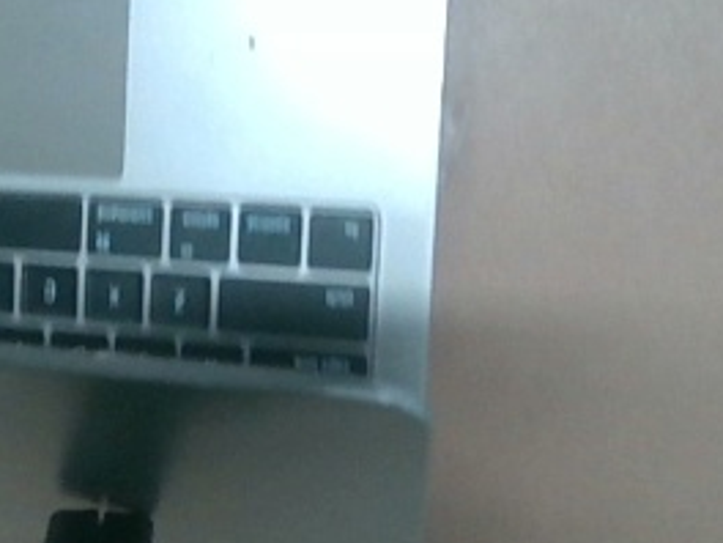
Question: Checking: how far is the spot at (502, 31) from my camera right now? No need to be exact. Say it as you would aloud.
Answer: Two hundred seventy-nine millimetres.

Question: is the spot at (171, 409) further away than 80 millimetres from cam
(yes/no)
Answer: Yes.

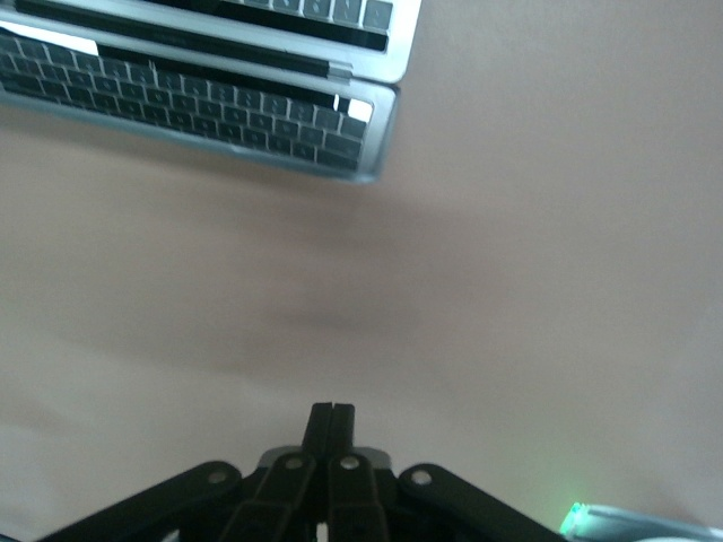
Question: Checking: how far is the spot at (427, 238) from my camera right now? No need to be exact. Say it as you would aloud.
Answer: Three hundred twenty-three millimetres.

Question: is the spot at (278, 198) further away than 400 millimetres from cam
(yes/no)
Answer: No.

